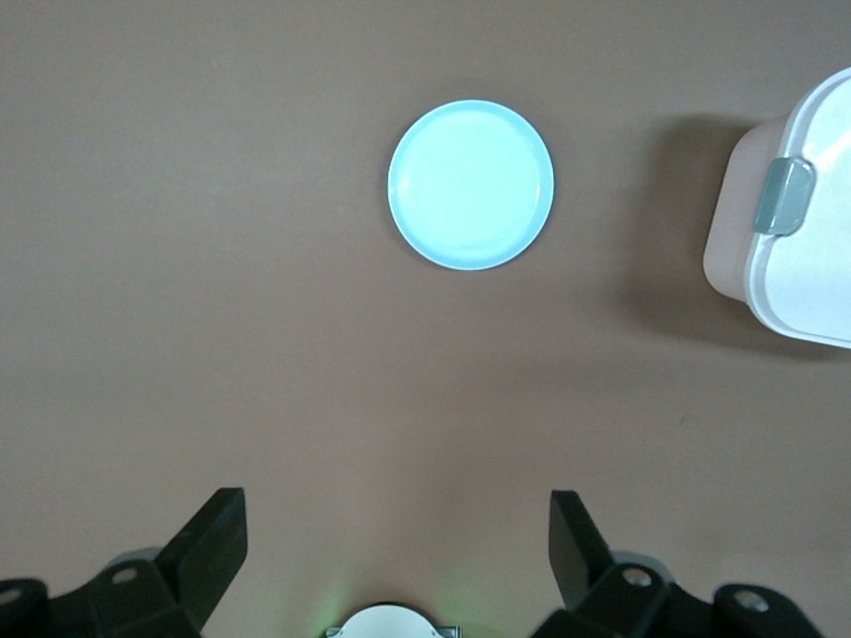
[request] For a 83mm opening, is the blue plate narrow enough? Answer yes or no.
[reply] No
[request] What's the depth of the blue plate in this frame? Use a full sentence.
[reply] From the lens, the blue plate is about 587mm away.
